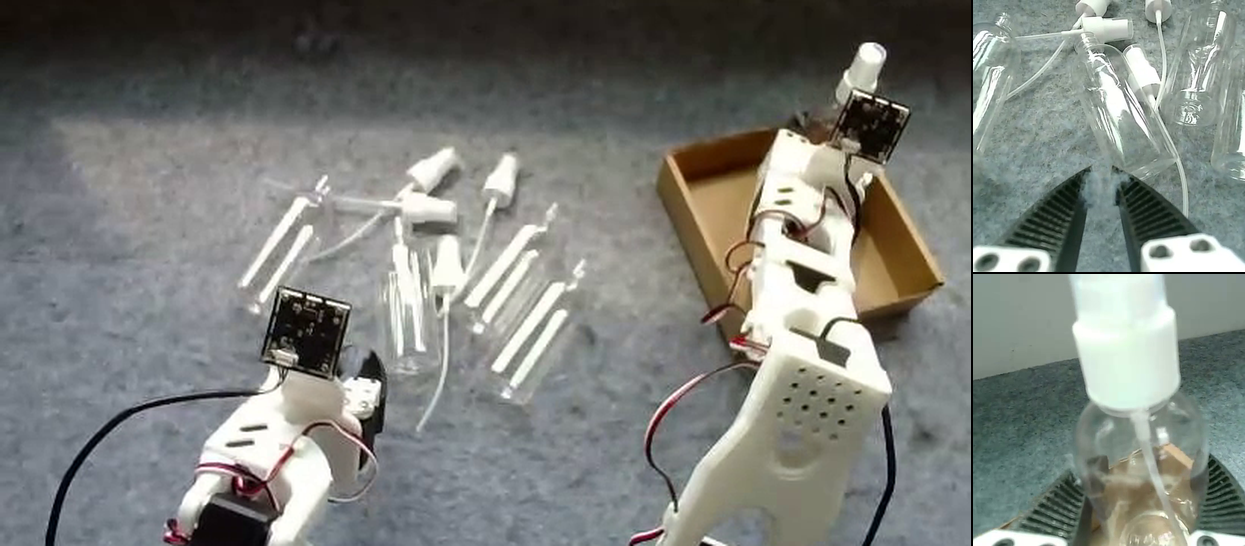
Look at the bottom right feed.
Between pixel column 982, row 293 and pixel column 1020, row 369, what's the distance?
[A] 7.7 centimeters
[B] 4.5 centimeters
A
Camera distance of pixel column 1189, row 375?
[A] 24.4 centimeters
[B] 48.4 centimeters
A
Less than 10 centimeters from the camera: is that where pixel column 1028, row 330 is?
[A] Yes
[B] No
B
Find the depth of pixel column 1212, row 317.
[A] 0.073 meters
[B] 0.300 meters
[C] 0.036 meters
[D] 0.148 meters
B
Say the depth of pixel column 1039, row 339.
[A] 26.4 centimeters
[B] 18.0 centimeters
A
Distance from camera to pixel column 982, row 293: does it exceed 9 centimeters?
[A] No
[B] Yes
B
